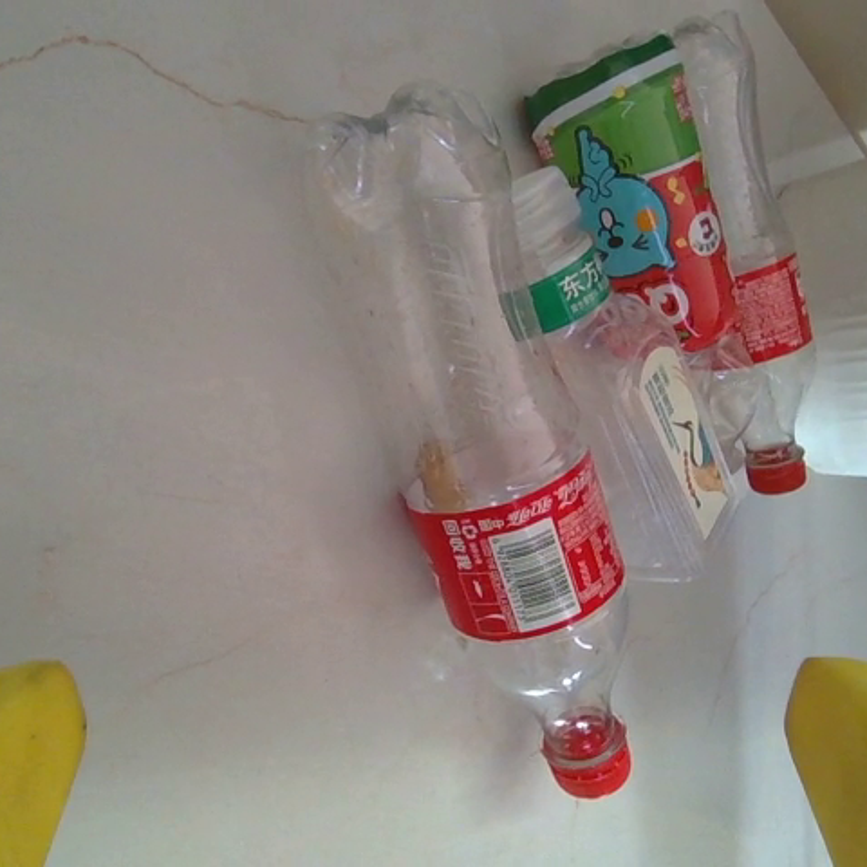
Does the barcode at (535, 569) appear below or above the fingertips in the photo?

above

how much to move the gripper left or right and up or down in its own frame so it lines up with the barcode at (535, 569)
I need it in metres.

right 0.031 m, down 0.056 m

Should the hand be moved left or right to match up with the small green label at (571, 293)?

right

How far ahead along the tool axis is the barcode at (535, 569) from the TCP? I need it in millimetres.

103 mm

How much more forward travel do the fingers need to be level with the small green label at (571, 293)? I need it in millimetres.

174 mm

